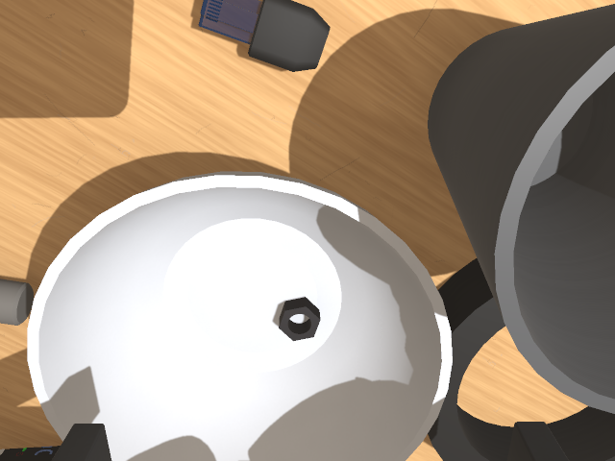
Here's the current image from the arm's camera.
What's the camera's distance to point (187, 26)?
6.1 inches
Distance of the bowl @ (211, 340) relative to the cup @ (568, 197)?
5.1 inches
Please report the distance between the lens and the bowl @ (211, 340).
7.6 inches
